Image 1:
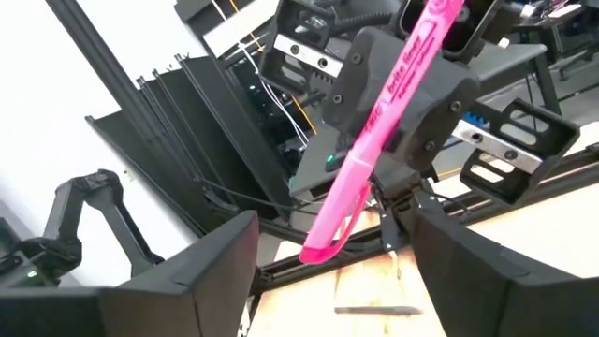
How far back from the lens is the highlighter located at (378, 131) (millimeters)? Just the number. 109
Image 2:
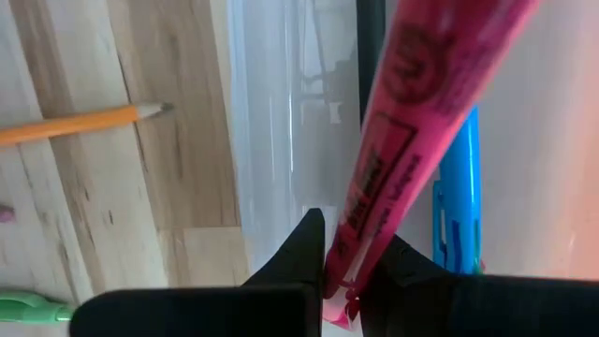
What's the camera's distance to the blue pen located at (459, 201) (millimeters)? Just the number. 105
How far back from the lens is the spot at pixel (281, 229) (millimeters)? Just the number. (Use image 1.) 597
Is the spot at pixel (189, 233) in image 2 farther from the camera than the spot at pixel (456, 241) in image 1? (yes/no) yes
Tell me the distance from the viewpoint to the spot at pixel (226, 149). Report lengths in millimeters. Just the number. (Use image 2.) 133
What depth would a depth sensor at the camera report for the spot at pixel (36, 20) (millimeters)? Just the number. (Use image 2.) 127
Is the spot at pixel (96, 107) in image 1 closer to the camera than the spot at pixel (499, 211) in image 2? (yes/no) no
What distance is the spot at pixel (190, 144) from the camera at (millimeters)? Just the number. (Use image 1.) 2603
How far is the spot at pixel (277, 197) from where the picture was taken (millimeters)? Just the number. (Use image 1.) 2860
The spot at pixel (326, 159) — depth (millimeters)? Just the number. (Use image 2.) 128
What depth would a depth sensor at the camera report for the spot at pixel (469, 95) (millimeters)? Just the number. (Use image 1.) 156
